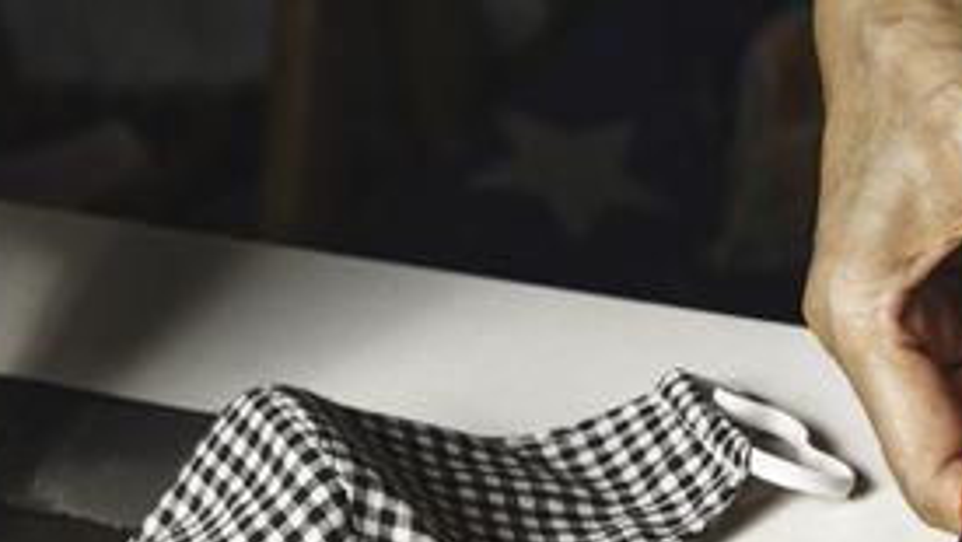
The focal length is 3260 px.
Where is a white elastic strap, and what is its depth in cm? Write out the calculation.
Pixel: (785, 449)
Endpoints: (715, 386), (844, 498)
Size in pixels = √((844 − 715)² + (498 − 386)²) = 171 px
Actual size ≈ 4.4 cm
Distance from the camera = focal length × actual size / size in pixels = 3260 × 4.4 / 171 = 83.9 cm
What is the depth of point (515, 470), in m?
0.818
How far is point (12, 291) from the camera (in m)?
0.941
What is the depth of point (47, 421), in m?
0.879
